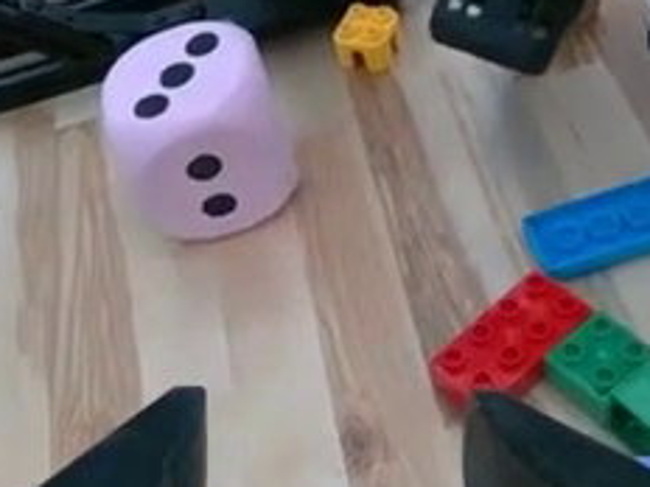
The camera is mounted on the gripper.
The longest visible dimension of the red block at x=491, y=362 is 7 cm.
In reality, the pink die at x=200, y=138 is 8 cm wide.
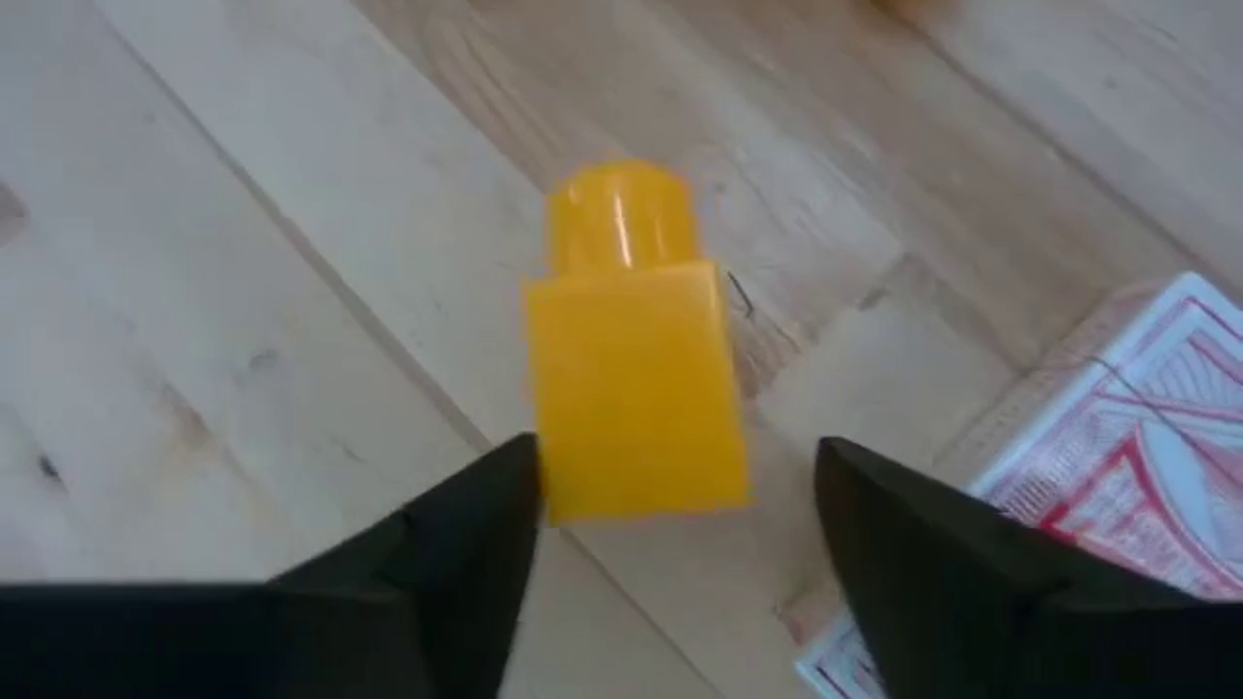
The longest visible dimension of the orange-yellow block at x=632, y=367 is 6 cm.
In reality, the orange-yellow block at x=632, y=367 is 3 cm wide.
